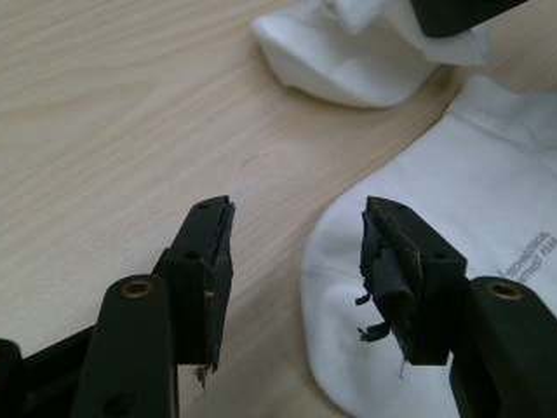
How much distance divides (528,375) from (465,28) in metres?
0.127

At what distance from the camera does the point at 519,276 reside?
0.143m

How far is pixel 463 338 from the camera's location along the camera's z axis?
7.0 cm

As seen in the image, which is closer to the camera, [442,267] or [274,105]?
[442,267]

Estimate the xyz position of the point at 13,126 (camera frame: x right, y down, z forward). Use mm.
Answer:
(-107, -33, 148)

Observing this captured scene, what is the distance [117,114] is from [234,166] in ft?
0.183

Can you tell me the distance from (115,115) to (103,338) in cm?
12.4

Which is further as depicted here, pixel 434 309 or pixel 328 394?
pixel 328 394

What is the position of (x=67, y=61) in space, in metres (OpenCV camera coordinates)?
(-0.097, -0.067, 0.169)

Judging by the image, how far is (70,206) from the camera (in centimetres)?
13.4

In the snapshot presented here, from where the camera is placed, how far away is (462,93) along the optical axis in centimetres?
18.0

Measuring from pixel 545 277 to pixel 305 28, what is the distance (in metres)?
0.145

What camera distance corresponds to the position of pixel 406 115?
178 millimetres

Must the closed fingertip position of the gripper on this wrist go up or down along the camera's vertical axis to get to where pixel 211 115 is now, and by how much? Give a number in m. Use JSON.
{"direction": "up", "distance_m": 0.048}

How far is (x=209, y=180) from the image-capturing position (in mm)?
147

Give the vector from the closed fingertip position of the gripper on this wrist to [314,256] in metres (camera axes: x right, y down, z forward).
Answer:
(0.007, 0.010, 0.022)

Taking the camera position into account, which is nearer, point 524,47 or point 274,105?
point 274,105

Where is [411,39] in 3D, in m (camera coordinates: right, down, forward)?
(0.052, -0.066, 0.149)

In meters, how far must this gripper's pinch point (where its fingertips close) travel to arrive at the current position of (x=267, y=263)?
0.024

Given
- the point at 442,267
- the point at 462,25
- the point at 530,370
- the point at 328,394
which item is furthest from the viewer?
the point at 462,25

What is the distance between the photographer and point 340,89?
0.170m

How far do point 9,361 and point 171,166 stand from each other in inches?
4.01

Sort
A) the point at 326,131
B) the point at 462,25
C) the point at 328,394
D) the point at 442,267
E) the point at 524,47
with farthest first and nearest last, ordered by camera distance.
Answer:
the point at 524,47 → the point at 326,131 → the point at 462,25 → the point at 328,394 → the point at 442,267

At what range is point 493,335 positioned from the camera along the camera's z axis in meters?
0.060

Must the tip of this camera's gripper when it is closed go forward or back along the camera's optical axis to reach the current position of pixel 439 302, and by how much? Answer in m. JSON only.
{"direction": "back", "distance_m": 0.041}

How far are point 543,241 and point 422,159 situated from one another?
2.26 inches

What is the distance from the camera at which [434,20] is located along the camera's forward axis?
0.452 ft
